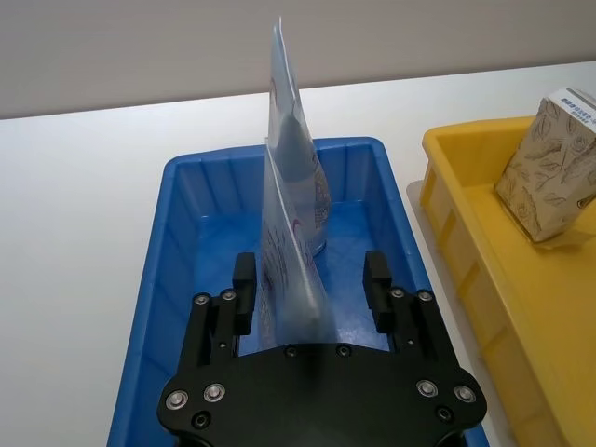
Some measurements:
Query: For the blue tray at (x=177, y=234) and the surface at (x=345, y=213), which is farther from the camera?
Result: the surface at (x=345, y=213)
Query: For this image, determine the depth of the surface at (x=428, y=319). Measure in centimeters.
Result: 14.5 cm
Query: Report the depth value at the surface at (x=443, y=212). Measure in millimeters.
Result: 306 mm
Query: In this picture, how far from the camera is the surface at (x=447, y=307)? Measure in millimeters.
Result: 294 mm
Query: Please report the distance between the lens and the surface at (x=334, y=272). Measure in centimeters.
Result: 32.2 cm
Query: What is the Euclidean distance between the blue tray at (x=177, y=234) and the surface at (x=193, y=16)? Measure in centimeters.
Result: 23.4 cm
